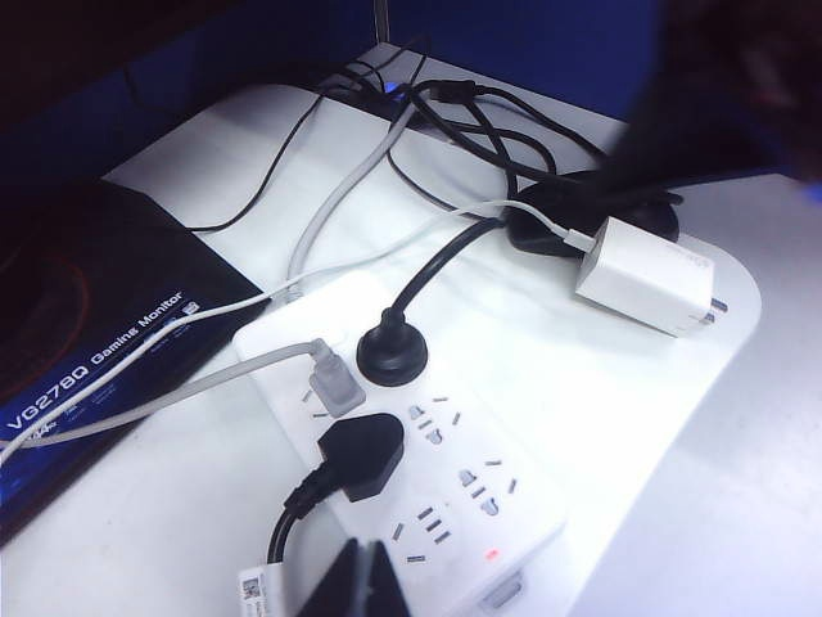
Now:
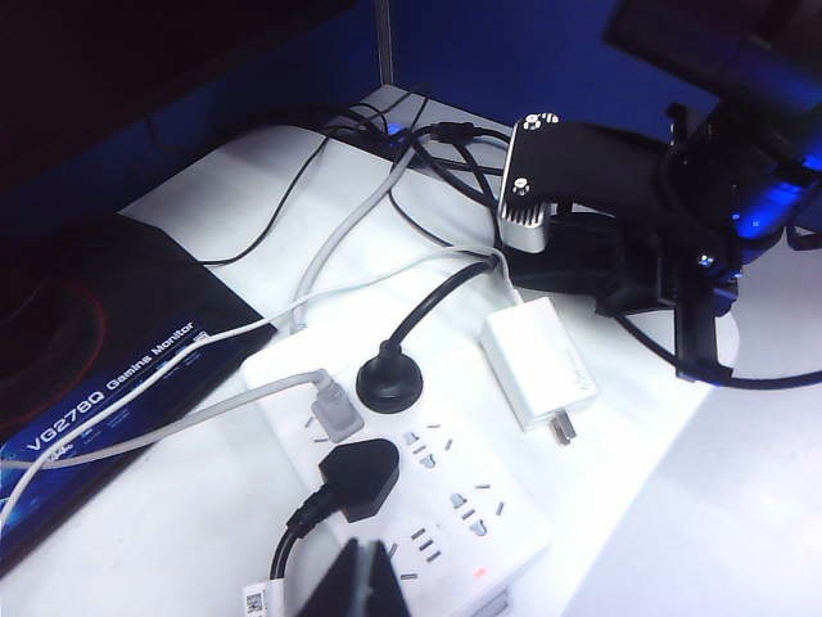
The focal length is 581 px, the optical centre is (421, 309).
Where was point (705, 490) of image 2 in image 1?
[724, 462]
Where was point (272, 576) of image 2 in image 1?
[270, 560]
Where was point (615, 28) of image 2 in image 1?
moved
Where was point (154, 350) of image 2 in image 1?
[141, 322]
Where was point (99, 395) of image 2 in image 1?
[83, 370]
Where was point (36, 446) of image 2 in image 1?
[17, 425]
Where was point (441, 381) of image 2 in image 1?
[447, 351]
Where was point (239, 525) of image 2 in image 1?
[235, 505]
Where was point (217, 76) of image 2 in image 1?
[200, 23]
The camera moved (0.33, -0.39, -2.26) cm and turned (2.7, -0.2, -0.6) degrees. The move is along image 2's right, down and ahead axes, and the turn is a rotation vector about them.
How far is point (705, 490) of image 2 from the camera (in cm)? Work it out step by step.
Match in image 1: (724, 462)
Lens distortion: small
Corrected for the turn = (724, 462) rotated by (-2.7, 0.2, 0.6) degrees = (729, 495)
Shift in x = 729 − 705 = 24 px
Pixels from centre = 729 − 421 = 308 px
Depth = (focal length × move right − pixels from centre × move ahead) / shift = (581 × 0.33 − 308 × (-2.26)) / 24 = (191.73 − (-696.08)) / 24 = 887.81 / 24 = 37.0 cm
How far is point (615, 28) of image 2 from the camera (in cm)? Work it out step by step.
Match in image 1: it moved, so can't triangulate
Estimated depth ≈ 21.3 cm
